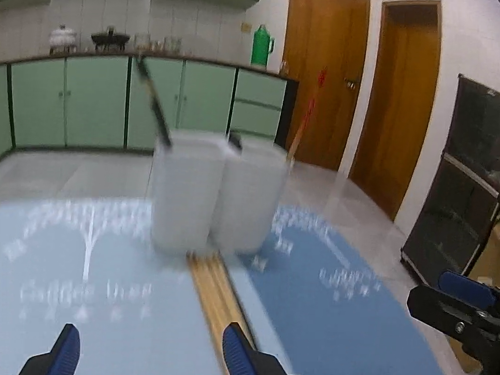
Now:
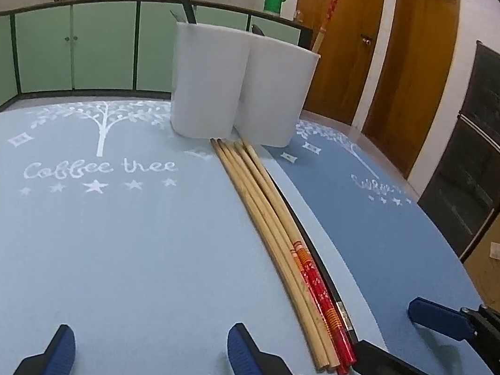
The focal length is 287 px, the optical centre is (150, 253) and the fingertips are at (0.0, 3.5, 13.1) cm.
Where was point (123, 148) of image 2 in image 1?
[107, 267]
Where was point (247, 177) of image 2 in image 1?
[215, 299]
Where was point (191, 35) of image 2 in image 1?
[167, 160]
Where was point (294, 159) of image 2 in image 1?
[265, 263]
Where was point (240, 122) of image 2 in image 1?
[216, 226]
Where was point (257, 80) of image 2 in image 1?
[231, 192]
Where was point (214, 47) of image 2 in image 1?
[189, 173]
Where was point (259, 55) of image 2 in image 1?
[232, 171]
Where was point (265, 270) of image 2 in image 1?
out of view
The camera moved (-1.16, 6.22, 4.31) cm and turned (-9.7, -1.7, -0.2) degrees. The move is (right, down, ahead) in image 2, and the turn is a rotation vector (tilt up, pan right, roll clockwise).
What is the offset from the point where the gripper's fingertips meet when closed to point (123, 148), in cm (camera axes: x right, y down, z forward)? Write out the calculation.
In image 1: (107, 267)
Lens distortion: too large to triangulate
Estimated depth ≈ 25.2 cm
Right of the camera ≈ -2.5 cm
Down from the camera ≈ -9.7 cm
Offset = (right, down, depth) - fingertips = (-2.5, -9.7, 25.2) - (0.0, 3.5, 13.1) = (-2.5, -13.2, 12.1) cm
Between the fingers? no
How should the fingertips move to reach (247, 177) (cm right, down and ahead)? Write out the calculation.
In image 1: (215, 299)
Lens distortion: too large to triangulate
Estimated depth ≈ 22.6 cm
Right of the camera ≈ 8.1 cm
Down from the camera ≈ -6.3 cm
Offset = (right, down, depth) - fingertips = (8.1, -6.3, 22.6) - (0.0, 3.5, 13.1) = (8.1, -9.8, 9.5) cm
Between the fingers? no
